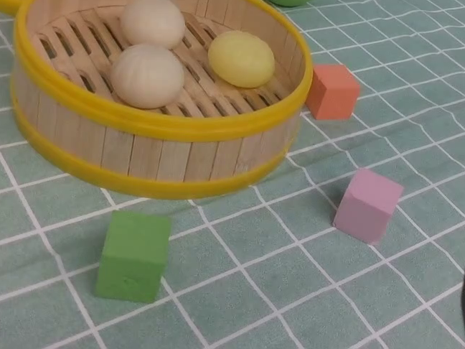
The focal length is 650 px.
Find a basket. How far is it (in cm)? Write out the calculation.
Location: (146, 128)
Edge pixels: (15, 62), (304, 104)
Size in pixels = sqrt((304 - 15)^2 + (104 - 62)^2) = 292 px
Physical size ≈ 19.8 cm
Distance = focal length * physical size / size in pixels = 650 * 19.8 / 292 = 44.1 cm
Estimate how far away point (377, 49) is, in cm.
70.7
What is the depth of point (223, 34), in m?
0.528
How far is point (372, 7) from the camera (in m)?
0.798
